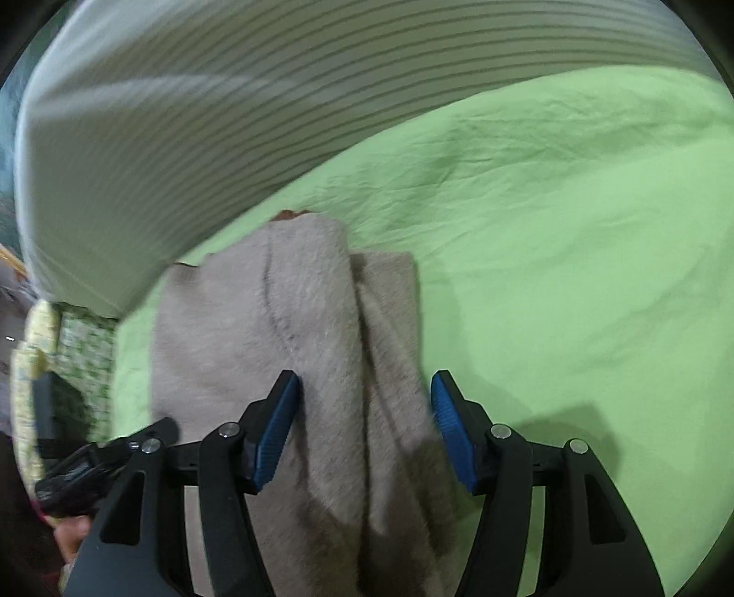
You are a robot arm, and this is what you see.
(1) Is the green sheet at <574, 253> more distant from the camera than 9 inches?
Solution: Nope
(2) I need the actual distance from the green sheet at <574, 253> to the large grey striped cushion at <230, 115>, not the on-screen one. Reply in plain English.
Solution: The estimated distance from the large grey striped cushion at <230, 115> to the green sheet at <574, 253> is 224 millimeters.
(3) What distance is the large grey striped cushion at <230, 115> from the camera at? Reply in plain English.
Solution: The depth of the large grey striped cushion at <230, 115> is 142 millimeters.
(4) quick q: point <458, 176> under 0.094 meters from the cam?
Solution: Nope
